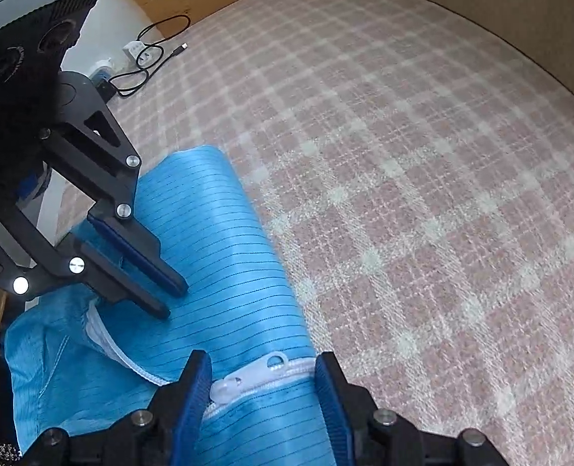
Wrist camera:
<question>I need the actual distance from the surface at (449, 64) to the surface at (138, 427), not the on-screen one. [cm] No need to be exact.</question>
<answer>30 centimetres.</answer>
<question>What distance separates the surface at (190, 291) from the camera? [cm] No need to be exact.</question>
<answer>14 centimetres.</answer>
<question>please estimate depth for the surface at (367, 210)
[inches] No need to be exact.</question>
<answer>7 inches.</answer>
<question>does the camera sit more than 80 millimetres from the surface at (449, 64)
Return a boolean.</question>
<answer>True</answer>
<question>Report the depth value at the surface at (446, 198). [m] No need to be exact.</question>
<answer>0.16 metres.</answer>
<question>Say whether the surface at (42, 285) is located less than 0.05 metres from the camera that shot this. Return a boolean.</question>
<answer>False</answer>
